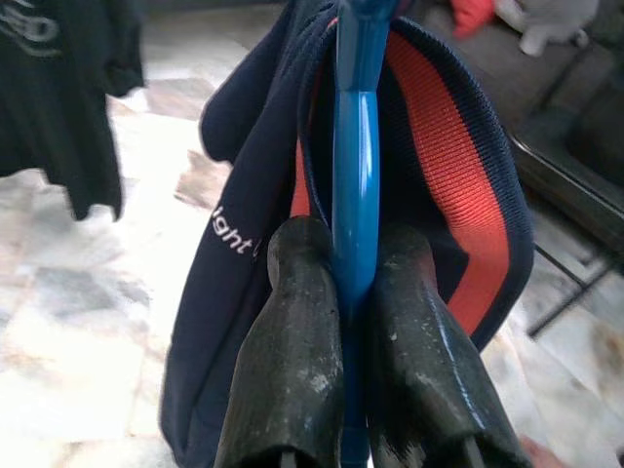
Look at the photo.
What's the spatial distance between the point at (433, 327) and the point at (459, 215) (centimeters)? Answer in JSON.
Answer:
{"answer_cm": 5.5}
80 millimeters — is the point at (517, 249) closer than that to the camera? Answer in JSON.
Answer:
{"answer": false}
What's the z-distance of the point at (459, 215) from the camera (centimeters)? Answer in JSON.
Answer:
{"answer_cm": 10.8}
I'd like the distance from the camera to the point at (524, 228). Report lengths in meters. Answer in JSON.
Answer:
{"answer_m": 0.104}
